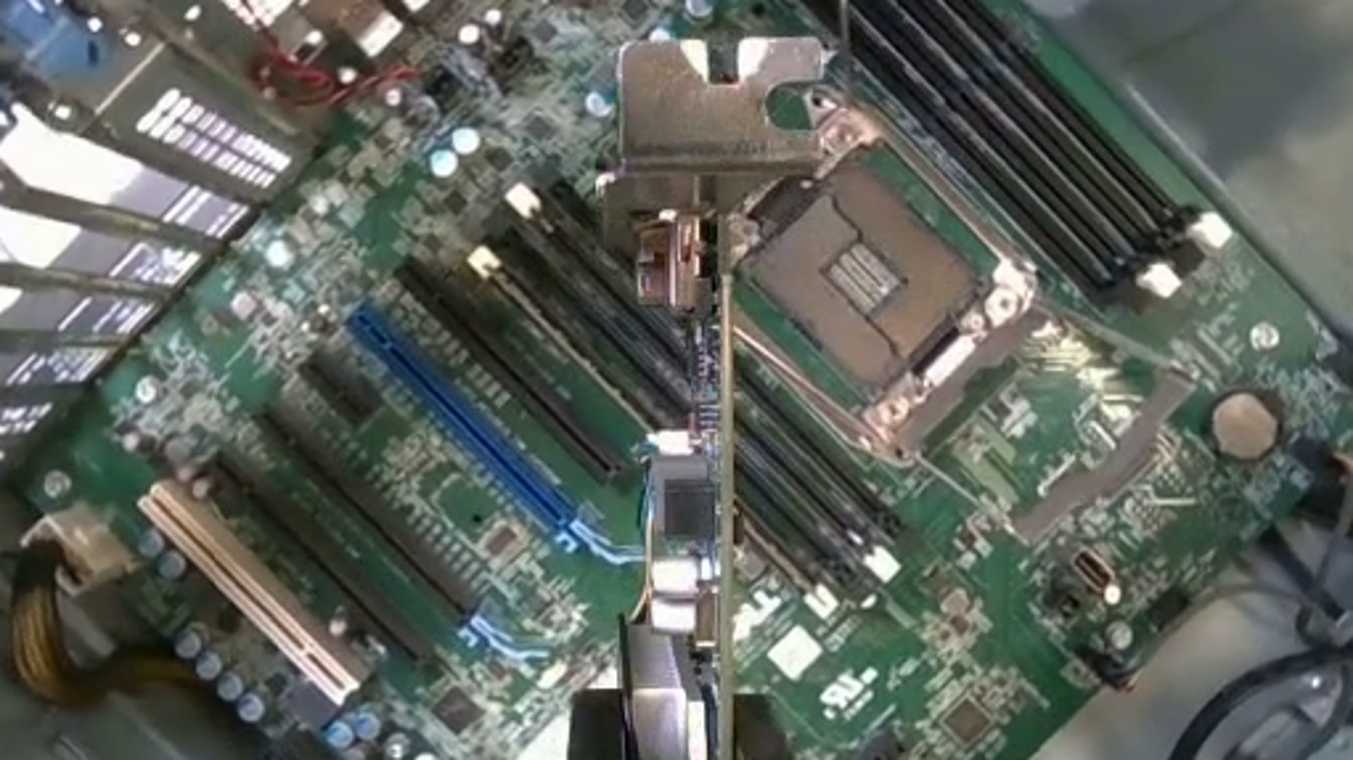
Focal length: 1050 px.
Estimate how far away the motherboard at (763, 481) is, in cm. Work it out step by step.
Actual size ≈ 28.6 cm
Endpoints: (356, 96), (1038, 742)
Size in pixels = sqrt((1038 - 356)^2 + (742 - 96)^2) = 939 px
Depth = focal length * actual size / size in pixels = 1050 * 28.6 / 939 = 32.0 cm
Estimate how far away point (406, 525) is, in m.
0.318
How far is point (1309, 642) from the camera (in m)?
0.317
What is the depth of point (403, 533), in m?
0.318
